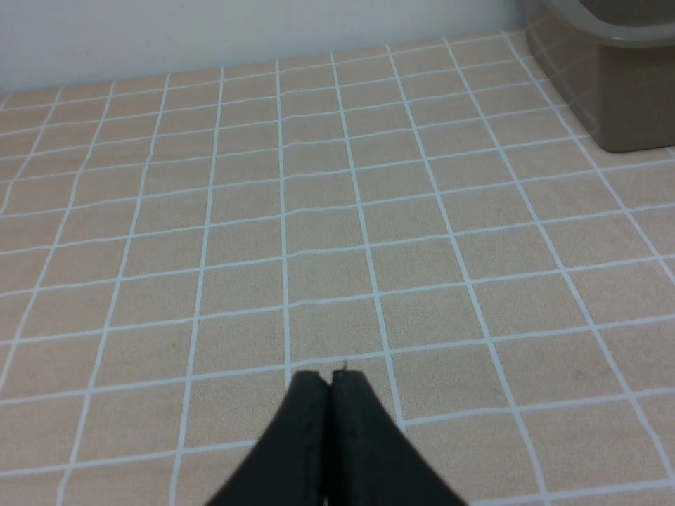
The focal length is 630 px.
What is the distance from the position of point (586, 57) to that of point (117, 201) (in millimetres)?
298

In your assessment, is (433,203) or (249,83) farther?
(249,83)

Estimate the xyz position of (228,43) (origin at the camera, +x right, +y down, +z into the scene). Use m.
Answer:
(-0.094, -0.181, 0.548)

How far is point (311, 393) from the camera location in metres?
0.103

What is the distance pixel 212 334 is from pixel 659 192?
10.01 inches

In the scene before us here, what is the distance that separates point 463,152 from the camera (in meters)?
0.409

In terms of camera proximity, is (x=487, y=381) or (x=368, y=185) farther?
(x=368, y=185)

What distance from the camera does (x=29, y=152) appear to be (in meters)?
0.474

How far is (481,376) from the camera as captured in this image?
0.888ft

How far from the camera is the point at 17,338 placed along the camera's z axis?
328 mm

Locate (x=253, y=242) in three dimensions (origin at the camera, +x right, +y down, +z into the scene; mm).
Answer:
(-49, -6, 365)

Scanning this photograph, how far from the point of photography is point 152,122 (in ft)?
1.608

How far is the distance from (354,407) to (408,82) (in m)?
0.429

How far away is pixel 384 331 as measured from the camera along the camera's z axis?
0.297 m

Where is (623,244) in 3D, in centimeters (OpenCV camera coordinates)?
(14.4, -0.4, 32.7)

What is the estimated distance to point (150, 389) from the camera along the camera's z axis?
0.959 ft

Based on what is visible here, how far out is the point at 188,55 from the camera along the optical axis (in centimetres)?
55.2

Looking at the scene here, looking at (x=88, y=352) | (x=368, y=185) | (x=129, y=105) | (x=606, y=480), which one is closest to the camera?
(x=606, y=480)

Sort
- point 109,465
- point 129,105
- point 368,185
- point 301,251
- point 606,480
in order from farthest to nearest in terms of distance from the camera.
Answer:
1. point 129,105
2. point 368,185
3. point 301,251
4. point 109,465
5. point 606,480

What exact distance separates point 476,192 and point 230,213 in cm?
14.8

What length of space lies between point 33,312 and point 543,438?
26.5 centimetres

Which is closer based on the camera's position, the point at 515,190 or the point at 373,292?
the point at 373,292

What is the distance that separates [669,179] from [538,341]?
153 millimetres
